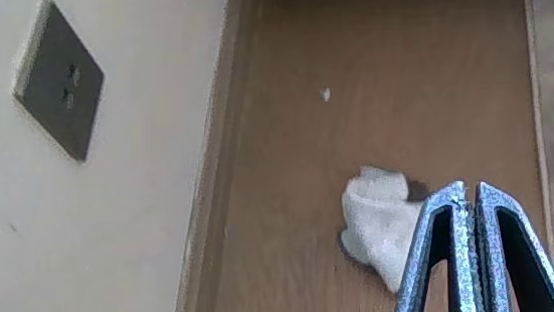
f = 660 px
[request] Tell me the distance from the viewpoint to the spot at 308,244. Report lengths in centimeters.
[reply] The estimated depth of the spot at 308,244 from the camera is 81.0 cm.
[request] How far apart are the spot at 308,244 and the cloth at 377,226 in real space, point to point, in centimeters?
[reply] The distance of the spot at 308,244 from the cloth at 377,226 is about 10.7 cm.
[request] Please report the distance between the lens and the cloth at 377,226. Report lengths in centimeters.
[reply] The cloth at 377,226 appears at a camera distance of 73.9 cm.
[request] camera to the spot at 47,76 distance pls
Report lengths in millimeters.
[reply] The z-distance from the camera to the spot at 47,76 is 502 mm.
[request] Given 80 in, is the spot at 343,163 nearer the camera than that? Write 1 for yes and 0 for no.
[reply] 1
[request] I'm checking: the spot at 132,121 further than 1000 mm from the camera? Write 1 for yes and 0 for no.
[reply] 0
